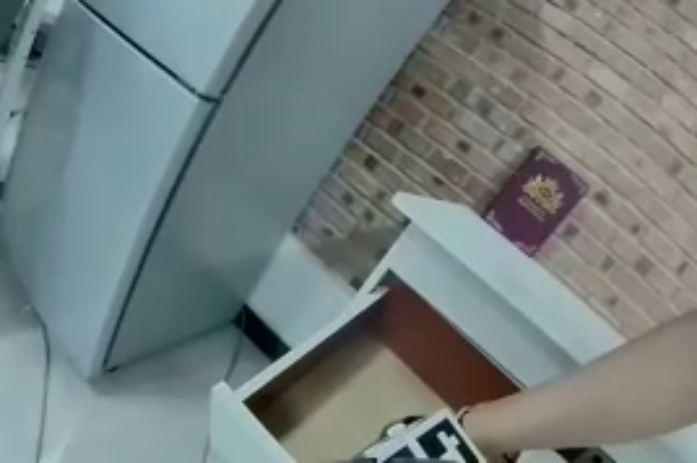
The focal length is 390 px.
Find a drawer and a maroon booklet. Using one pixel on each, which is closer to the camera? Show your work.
Drawer: pixel (386, 360), depth ≈ 58.0 cm
Maroon booklet: pixel (537, 198), depth ≈ 87.1 cm
Comparison: 58.0 < 87.1
Answer: drawer
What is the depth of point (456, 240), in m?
0.47
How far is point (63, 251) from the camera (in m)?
0.68
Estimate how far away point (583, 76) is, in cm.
82.9
